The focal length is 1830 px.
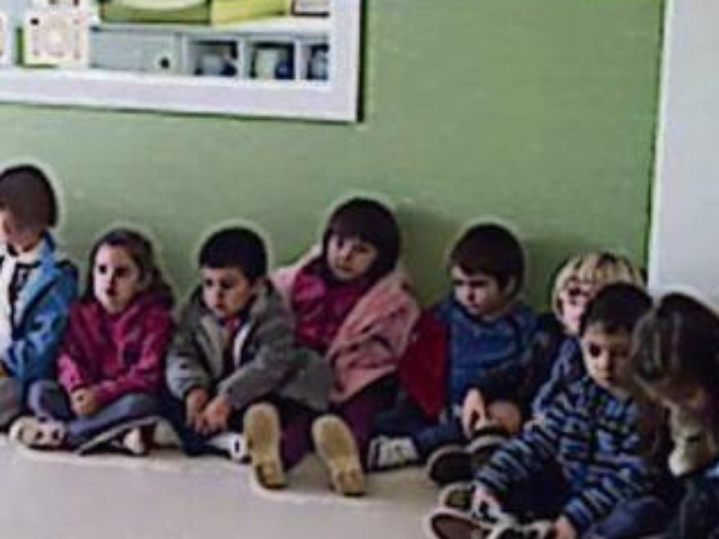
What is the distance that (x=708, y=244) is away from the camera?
11.9ft

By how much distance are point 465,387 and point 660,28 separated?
34.0 inches

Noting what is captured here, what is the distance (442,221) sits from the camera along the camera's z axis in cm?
425

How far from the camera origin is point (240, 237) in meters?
4.19

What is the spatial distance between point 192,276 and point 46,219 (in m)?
0.39

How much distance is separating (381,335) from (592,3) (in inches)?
33.3

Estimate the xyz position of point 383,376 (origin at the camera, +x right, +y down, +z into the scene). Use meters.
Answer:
(0.05, 0.24, 4.10)

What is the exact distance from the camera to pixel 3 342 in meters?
4.35

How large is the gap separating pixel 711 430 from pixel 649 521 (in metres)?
0.20

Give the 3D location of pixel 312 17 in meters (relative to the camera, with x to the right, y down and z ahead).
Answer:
(-0.11, -0.61, 4.44)

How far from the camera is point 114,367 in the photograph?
4227 mm

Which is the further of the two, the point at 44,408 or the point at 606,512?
the point at 44,408

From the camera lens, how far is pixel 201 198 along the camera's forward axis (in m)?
4.51

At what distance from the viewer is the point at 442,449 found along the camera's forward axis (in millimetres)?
3973

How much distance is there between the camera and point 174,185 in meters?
4.54

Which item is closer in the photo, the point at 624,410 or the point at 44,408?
the point at 624,410

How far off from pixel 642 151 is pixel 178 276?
1.21 meters

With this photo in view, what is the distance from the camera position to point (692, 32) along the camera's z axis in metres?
3.58

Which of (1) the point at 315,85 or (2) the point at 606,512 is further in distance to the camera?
(1) the point at 315,85

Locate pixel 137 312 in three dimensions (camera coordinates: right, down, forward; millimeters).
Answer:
(-515, 100, 4249)

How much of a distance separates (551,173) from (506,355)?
0.42m
